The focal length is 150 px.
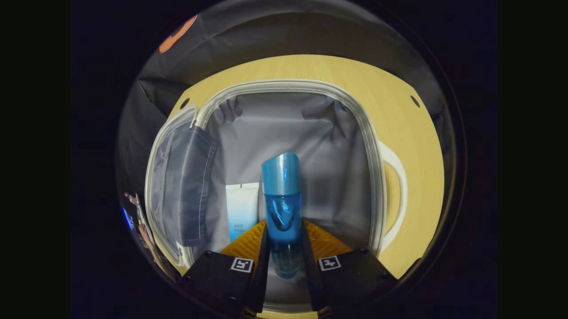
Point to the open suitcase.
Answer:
[284,86]

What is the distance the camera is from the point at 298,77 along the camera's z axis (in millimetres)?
301

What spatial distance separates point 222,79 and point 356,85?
419 millimetres

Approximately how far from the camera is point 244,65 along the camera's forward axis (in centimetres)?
36.7

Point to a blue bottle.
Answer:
(281, 201)

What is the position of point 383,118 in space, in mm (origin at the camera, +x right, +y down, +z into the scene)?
(225, -135, 243)

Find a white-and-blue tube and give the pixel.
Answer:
(242,208)

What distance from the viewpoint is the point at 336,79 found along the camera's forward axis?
28.6 cm

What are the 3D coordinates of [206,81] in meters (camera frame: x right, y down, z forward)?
(-0.280, -0.388, 0.387)

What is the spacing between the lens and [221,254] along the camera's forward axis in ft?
0.221

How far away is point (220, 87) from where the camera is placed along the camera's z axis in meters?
0.356

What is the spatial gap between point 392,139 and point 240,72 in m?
0.485

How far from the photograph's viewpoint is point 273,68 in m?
0.327

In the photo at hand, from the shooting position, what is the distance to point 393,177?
0.660 ft

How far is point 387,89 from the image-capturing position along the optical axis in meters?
0.262
